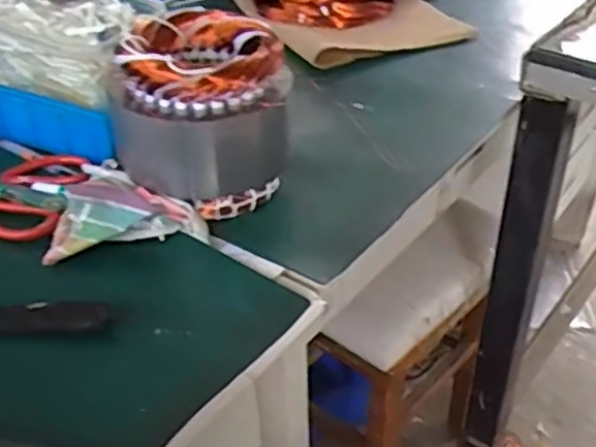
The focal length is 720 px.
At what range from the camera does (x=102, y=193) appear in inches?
23.17

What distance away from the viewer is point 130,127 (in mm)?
607

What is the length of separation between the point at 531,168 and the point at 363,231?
0.26 metres

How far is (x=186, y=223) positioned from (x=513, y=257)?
0.43m

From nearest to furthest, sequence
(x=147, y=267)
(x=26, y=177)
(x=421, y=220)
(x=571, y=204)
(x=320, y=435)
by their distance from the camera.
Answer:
(x=147, y=267), (x=26, y=177), (x=421, y=220), (x=320, y=435), (x=571, y=204)

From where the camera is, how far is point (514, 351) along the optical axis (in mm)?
904

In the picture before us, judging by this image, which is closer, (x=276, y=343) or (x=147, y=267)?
(x=276, y=343)

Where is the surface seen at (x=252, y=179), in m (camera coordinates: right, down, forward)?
(-0.038, -0.037, 0.611)

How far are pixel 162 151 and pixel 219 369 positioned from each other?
7.72 inches

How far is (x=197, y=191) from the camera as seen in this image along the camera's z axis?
598mm

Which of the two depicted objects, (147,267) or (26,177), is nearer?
(147,267)

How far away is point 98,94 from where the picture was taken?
66.2 cm

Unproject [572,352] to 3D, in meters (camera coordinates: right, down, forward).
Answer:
(0.551, 0.259, 1.411)

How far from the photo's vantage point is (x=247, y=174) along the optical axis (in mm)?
605

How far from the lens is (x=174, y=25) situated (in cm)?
63.4

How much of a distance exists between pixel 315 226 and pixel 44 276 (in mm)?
218

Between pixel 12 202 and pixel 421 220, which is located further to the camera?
pixel 421 220

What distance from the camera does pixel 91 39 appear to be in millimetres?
664

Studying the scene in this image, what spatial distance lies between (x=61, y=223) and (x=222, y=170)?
138mm

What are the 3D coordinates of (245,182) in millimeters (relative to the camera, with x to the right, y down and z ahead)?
(-43, -34, 608)

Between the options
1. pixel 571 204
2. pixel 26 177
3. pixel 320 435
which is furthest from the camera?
pixel 571 204

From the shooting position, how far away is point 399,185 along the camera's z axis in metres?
0.66

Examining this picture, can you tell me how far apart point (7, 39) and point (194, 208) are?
225 millimetres
